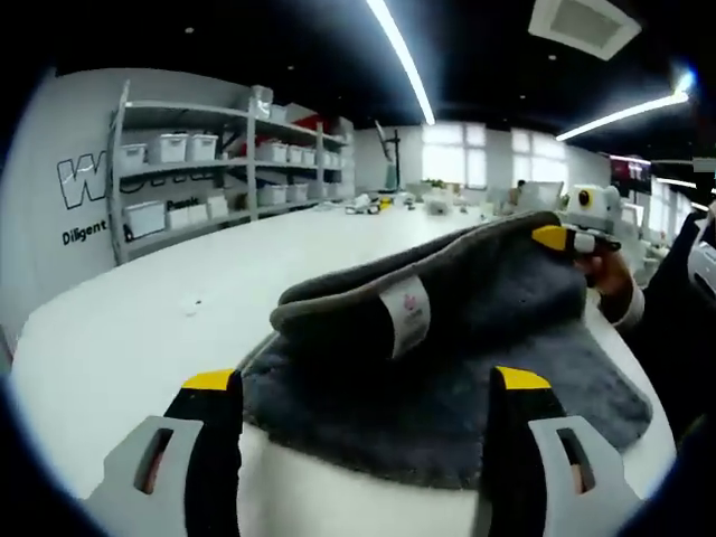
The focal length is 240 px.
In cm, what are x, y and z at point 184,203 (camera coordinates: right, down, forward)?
(-198.3, -70.9, 202.4)

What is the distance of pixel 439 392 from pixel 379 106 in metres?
5.448

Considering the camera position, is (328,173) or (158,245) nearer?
(158,245)

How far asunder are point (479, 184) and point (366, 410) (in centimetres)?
646.4

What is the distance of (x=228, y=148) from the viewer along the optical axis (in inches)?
95.67

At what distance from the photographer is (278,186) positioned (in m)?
2.905

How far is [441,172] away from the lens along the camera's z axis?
5.625 metres

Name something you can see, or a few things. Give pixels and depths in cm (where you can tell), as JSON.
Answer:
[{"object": "white tag", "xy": [405, 314]}, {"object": "table", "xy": [168, 324], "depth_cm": 22.2}]

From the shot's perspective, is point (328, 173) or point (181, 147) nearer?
point (181, 147)

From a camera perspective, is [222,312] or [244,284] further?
[244,284]

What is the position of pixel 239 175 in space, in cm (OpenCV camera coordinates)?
(-165.9, -124.3, 274.2)

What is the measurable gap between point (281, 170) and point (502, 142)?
541.1 centimetres

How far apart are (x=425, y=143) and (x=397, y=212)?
539.6 centimetres

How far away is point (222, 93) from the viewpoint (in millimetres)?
2064

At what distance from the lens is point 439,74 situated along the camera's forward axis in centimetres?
285.0

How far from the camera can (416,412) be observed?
0.131 meters

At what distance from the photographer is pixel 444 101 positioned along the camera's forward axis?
12.962ft

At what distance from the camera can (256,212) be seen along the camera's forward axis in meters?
2.386
